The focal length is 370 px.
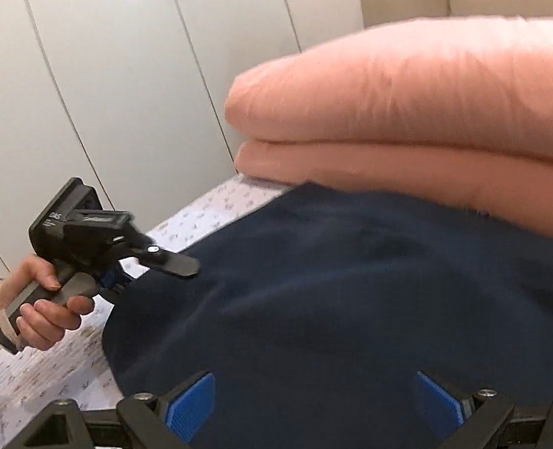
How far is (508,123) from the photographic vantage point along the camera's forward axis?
0.25 metres

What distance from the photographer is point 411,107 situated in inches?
12.57

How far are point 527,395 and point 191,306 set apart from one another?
0.840 feet

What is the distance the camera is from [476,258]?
24.4 centimetres

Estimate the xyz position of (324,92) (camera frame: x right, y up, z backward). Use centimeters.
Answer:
(5.0, 15.0, -39.5)

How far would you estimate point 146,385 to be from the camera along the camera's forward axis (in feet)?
0.78

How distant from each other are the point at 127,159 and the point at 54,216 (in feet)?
2.89

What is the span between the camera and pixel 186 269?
0.30m

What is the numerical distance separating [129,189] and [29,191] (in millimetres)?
346

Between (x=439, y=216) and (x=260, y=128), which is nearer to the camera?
(x=439, y=216)

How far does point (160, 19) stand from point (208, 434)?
1.24m

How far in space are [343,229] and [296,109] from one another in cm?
17.8

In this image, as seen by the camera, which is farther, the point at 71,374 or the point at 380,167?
the point at 380,167

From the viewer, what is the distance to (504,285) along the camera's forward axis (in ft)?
0.70

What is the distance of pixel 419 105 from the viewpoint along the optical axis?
0.31 m

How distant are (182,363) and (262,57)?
4.358ft

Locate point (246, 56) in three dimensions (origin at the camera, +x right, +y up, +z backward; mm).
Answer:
(-125, 641, -1299)

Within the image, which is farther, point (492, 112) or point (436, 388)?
point (492, 112)

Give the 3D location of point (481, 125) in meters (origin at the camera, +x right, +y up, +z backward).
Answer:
(0.171, 0.092, -0.276)

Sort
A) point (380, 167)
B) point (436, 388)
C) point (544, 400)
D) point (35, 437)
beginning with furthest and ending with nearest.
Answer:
point (380, 167)
point (544, 400)
point (436, 388)
point (35, 437)

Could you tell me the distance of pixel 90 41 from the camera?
0.94 meters

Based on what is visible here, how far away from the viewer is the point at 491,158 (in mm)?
287

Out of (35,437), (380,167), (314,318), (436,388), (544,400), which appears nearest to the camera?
(35,437)
